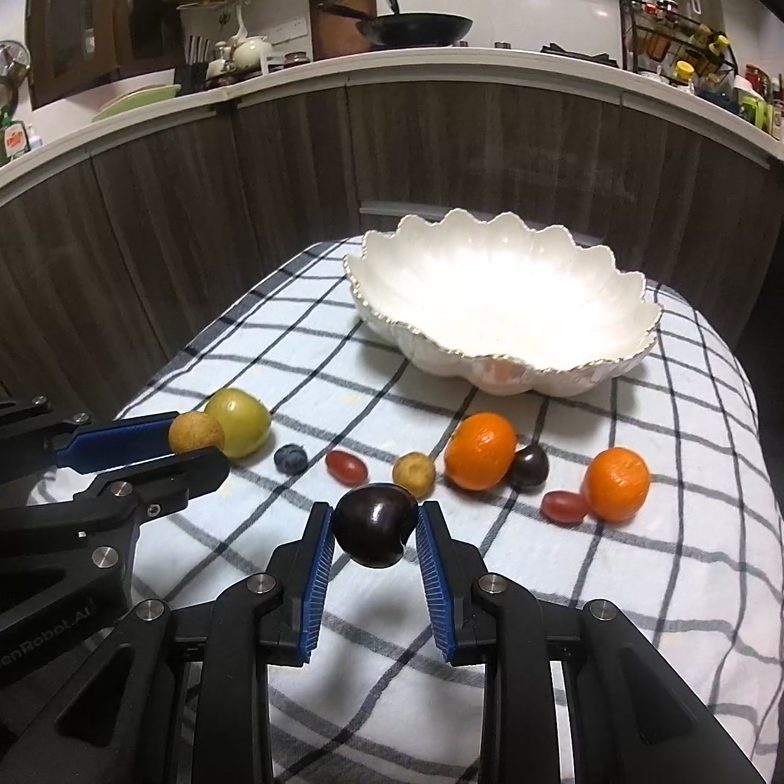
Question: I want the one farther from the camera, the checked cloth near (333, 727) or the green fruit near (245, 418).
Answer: It's the green fruit.

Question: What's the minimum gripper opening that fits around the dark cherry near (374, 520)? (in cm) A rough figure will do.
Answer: Looks like 2 centimetres.

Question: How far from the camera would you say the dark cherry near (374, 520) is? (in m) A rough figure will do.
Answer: I'd estimate 0.10 metres.

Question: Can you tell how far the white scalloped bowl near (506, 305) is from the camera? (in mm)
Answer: It's roughly 354 millimetres from the lens.

